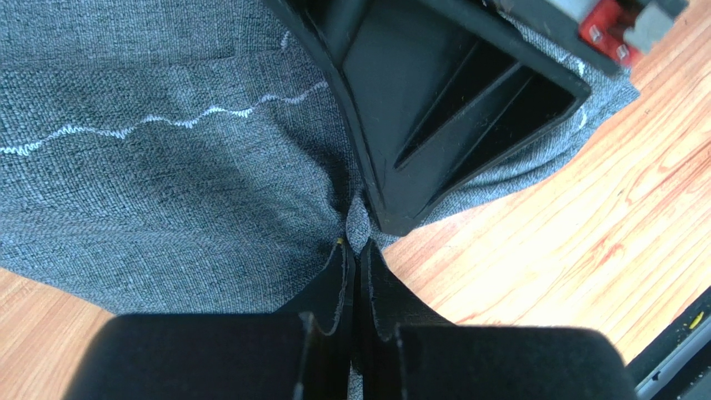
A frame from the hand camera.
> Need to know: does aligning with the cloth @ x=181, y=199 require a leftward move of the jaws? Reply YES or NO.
YES
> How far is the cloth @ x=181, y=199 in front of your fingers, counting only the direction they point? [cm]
0.6 centimeters from the fingertips.
